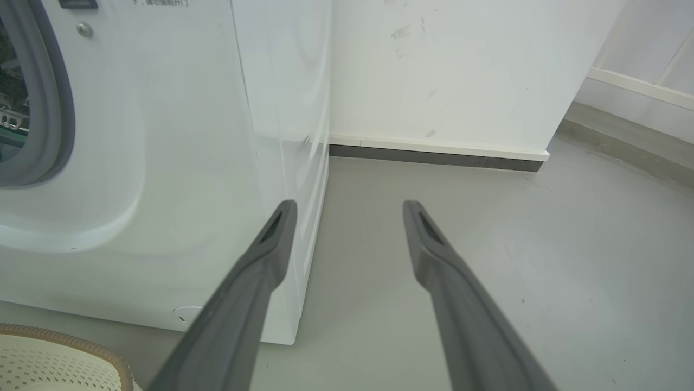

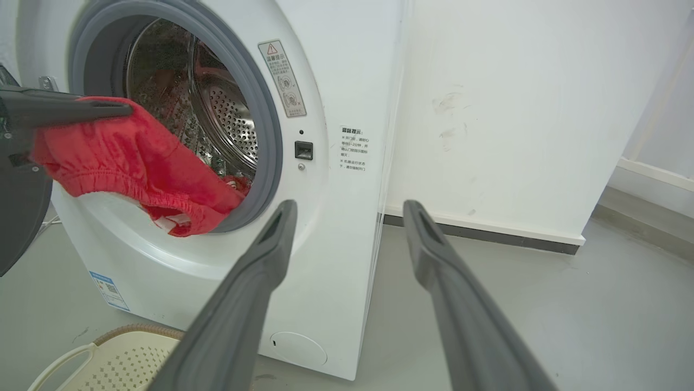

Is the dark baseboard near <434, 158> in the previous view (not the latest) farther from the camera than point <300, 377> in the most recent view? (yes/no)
yes

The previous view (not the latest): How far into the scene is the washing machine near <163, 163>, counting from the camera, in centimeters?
18.9 centimetres

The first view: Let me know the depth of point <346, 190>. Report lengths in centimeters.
74.7 centimetres

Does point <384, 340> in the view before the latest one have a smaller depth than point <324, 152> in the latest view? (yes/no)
no

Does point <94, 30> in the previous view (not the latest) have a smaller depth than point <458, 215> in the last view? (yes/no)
yes

